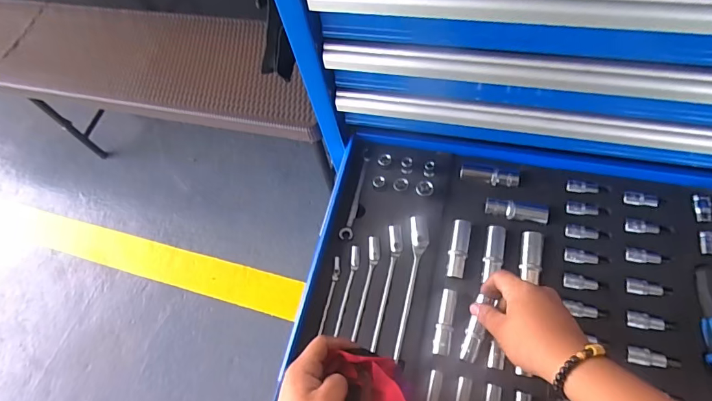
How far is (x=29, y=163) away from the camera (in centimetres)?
145.9

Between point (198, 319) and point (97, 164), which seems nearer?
point (198, 319)

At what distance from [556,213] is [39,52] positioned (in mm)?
1249

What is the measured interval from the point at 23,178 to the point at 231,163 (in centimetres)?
74.9

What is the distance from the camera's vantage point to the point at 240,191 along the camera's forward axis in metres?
1.297

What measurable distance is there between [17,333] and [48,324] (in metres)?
0.090

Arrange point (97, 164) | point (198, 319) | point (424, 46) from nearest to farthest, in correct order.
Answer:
point (424, 46) < point (198, 319) < point (97, 164)

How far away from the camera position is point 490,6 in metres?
0.428

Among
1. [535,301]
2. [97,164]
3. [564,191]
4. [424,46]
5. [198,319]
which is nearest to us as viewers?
[535,301]

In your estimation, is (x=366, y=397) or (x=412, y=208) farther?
(x=412, y=208)

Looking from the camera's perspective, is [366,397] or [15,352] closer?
[366,397]

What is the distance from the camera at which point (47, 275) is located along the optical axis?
1265 mm

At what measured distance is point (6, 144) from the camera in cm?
148.4

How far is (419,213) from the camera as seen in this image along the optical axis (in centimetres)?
55.9

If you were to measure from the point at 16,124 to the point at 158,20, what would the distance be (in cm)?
86.4

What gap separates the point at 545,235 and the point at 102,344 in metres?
1.205

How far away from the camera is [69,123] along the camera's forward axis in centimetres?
126.5

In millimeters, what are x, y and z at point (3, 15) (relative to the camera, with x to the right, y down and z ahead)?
(-907, -475, 1067)

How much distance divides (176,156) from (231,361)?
0.698 meters

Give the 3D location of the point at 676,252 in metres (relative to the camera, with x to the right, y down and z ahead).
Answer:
(0.387, 0.063, 0.502)

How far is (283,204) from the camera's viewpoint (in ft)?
4.070

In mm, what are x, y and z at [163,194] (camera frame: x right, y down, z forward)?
(-623, -20, 1339)

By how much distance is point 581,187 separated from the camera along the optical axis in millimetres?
547
